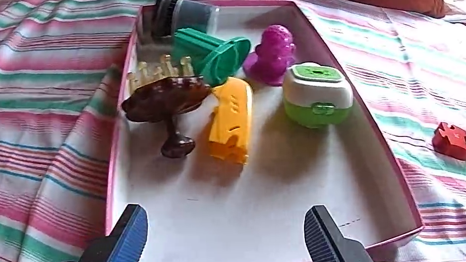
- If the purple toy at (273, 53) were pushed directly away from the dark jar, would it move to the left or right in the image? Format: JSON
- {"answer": "right"}
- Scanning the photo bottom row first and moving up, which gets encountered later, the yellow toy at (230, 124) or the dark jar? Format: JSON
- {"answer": "the dark jar"}
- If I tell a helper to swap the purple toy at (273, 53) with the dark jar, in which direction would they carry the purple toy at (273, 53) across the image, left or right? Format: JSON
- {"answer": "left"}
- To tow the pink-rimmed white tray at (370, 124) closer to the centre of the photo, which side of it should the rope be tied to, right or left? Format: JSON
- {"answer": "left"}
